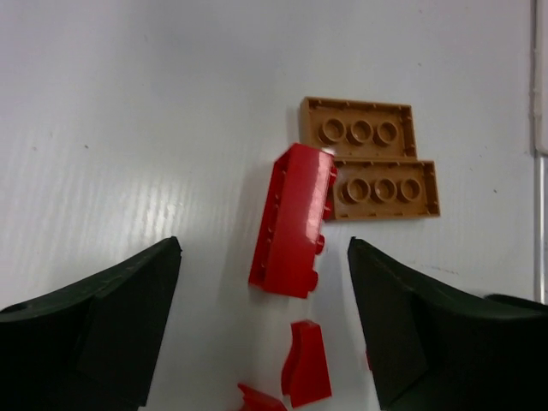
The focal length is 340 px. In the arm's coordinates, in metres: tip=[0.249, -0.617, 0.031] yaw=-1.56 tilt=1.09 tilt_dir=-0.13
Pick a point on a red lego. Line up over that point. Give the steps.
Red lego: at (289, 241)
Spot straight below the gripper: (262, 247)
Offset right in the image ≈ 0.008 m
Offset up in the image ≈ 0.001 m
Image right, in the arm's axes = (cos(yaw), sin(yaw)) = (cos(-1.56), sin(-1.56)) = (0.011, -1.000)
Image up, in the arm's axes = (-sin(yaw), cos(yaw)) = (1.000, 0.011)
Move = offset right · image right + offset up · image up = 0.008 · (0.011, -1.000) + 0.001 · (1.000, 0.011) = (0.001, -0.008) m
Target = tip + move = (0.249, -0.617) + (0.001, -0.008) = (0.250, -0.625) m
Length of the move = √(0.001² + (-0.008)²) = 0.008 m
Lined up to begin with (within 0.02 m)? 0.008 < 0.02, so yes
